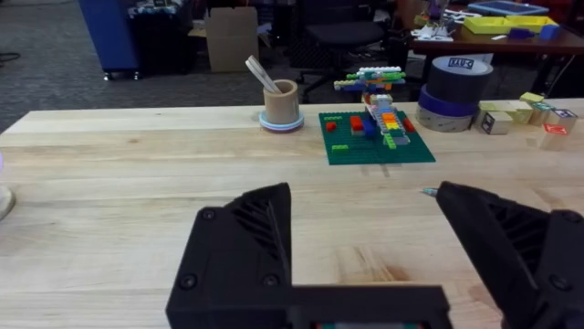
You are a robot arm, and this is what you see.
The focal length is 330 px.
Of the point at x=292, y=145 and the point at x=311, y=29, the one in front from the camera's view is the point at x=292, y=145.
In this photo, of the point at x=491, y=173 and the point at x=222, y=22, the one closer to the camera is the point at x=491, y=173.
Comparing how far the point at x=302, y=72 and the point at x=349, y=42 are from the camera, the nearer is the point at x=349, y=42.
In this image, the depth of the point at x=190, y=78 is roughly 10.4 feet.
